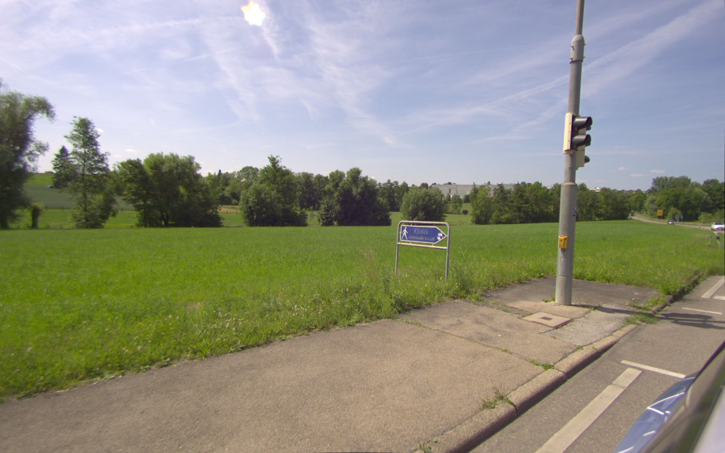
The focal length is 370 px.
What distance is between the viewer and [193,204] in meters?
67.2

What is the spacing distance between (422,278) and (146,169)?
202 ft

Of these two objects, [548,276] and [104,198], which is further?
[104,198]

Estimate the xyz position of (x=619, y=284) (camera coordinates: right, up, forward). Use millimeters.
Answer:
(5709, -1303, 8175)

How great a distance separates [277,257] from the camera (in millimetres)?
13882

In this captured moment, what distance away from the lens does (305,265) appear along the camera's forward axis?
41.7 ft

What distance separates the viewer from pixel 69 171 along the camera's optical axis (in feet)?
174

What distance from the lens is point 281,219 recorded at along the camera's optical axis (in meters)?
75.0

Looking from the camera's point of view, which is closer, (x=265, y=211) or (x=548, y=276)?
(x=548, y=276)

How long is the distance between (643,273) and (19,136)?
64.6 meters

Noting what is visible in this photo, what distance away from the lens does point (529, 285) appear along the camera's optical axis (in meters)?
7.77

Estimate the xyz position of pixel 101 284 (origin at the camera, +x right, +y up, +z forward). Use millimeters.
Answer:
(-5741, -1344, 8407)

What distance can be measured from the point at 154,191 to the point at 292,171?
2502cm

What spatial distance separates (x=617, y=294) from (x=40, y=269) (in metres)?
14.9

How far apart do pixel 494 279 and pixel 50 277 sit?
10760 mm

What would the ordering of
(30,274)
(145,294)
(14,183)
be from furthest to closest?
(14,183)
(30,274)
(145,294)

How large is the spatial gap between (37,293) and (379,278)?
22.7 feet

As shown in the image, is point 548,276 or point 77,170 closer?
point 548,276

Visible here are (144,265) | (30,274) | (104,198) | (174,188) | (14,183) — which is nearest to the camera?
(30,274)

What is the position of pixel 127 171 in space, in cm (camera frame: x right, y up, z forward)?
(-3532, 756, 5755)

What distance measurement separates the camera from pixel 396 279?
736 cm

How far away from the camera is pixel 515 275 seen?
27.1 feet

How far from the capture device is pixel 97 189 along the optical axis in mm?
56584
